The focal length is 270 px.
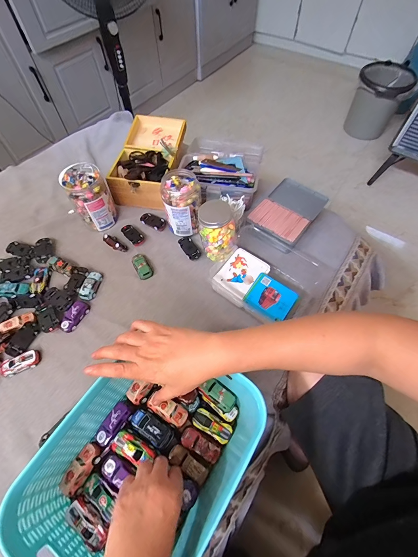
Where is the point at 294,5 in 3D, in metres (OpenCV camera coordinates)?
(0.583, -1.865, 1.809)

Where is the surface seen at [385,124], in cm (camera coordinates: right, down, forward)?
(104.7, -91.3, 157.2)

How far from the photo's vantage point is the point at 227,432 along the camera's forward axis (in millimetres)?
403

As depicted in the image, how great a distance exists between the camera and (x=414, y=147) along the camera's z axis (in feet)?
3.688

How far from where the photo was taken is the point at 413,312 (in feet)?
3.367

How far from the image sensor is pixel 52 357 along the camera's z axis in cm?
49.0

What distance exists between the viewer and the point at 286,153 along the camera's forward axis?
4.784 feet

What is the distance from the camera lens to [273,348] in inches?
12.03

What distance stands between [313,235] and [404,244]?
972 mm

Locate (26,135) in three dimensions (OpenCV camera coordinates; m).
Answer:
(-0.798, -0.625, 1.159)

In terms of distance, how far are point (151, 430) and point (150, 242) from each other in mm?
385

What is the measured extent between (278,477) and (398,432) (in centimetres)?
45.8

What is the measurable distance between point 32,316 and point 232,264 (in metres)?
0.406

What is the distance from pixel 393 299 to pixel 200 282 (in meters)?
0.897

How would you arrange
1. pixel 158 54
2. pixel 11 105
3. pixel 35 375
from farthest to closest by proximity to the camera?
pixel 158 54, pixel 11 105, pixel 35 375

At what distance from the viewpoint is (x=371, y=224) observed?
1.321m

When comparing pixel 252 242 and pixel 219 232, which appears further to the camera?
pixel 252 242

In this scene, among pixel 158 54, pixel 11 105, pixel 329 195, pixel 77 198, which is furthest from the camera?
pixel 158 54

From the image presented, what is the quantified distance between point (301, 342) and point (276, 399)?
229 mm

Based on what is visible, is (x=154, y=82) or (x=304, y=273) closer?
(x=304, y=273)

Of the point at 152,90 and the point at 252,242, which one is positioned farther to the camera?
the point at 152,90

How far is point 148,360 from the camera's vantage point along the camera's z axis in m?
0.332

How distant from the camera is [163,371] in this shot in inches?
12.80
